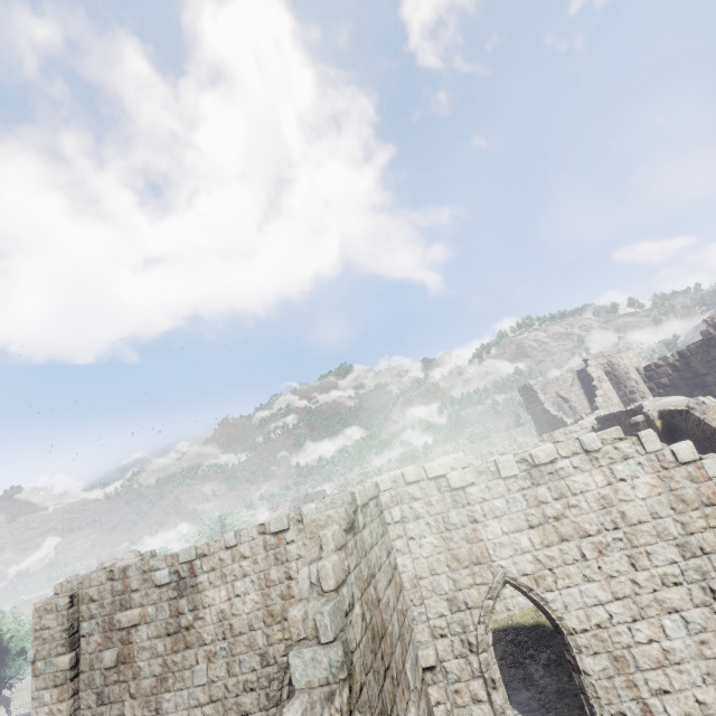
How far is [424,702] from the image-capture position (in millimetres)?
7195

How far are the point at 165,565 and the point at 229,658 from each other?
122 inches

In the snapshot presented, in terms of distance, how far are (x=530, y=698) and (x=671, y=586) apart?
6.25 m

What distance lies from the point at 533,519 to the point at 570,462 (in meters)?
1.60

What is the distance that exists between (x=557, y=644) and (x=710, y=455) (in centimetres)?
896

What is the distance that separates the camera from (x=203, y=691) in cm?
918

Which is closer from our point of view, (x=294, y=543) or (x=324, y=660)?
(x=324, y=660)

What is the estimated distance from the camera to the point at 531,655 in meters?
12.4

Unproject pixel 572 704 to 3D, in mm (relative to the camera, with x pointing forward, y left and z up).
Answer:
(9742, -5830, -9423)

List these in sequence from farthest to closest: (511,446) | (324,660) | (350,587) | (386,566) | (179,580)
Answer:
(511,446) → (179,580) → (386,566) → (350,587) → (324,660)

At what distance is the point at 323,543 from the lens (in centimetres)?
563

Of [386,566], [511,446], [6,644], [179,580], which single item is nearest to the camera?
[386,566]

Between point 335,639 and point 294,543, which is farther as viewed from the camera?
point 294,543

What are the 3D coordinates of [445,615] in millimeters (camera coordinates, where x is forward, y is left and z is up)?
(8227, -2018, -5926)

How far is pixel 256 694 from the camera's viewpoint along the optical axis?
8852 mm

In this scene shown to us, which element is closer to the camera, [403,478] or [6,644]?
[403,478]

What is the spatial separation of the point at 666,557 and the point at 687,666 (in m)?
1.93

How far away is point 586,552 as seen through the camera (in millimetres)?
7887

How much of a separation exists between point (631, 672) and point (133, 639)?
40.0 ft

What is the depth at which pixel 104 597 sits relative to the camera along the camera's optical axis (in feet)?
34.4

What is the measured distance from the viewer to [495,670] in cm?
786

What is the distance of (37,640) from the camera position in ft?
33.6

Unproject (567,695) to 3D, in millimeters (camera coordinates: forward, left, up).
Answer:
(10109, -5923, -9525)
